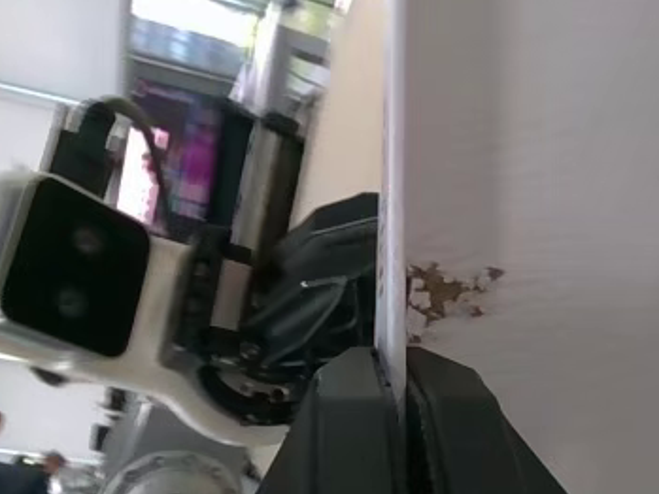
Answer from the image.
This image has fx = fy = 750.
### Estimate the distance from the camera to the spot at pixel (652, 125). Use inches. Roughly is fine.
Estimated at 5 inches.

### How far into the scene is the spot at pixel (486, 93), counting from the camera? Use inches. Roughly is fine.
5 inches or so.

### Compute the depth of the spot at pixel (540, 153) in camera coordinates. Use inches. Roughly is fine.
Roughly 5 inches from the viewpoint.

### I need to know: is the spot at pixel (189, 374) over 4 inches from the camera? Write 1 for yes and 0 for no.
1

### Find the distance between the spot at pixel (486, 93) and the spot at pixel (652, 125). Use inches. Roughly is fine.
It's about 1 inch.

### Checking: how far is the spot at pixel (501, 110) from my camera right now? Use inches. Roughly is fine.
Its depth is about 5 inches.

